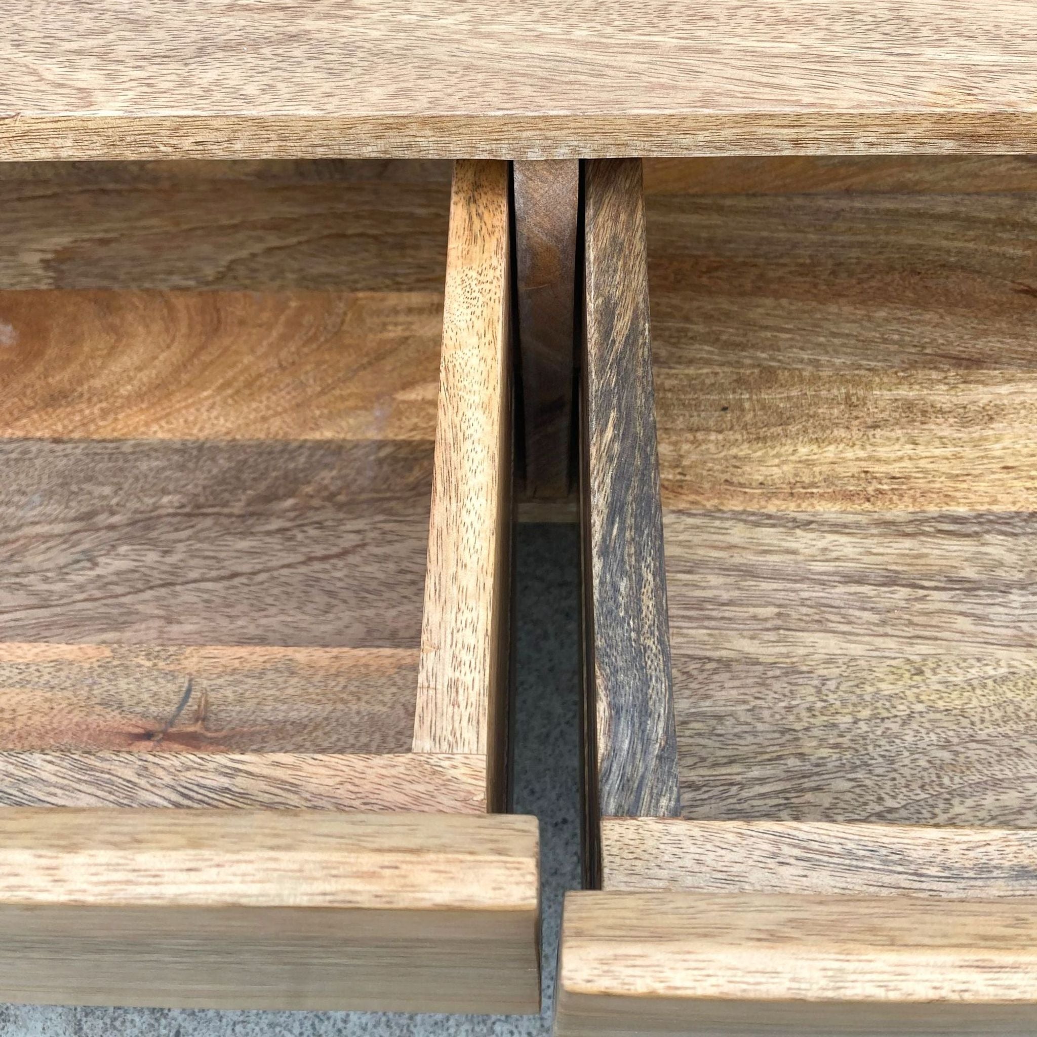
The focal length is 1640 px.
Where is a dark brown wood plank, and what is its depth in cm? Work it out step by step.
Position in the image: (624, 507)
Edges: (609, 160), (635, 813)
Size in pixels = √((635 − 609)² + (813 − 160)²) = 654 px
Real size ≈ 15.8 cm
Distance = focal length × real size ÷ size in pixels = 1640 × 15.8 ÷ 654 = 39.6 cm
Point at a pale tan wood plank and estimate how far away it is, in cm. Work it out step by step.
Position in the image: (472, 481)
Edges: (460, 751), (484, 162)
Size in pixels = √((484 − 460)² + (751 − 162)²) = 589 px
Real size ≈ 14.2 cm
Distance = focal length × real size ÷ size in pixels = 1640 × 14.2 ÷ 589 = 39.5 cm
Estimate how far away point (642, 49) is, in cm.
42.1
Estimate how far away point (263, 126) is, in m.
0.412
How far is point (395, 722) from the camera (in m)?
0.458
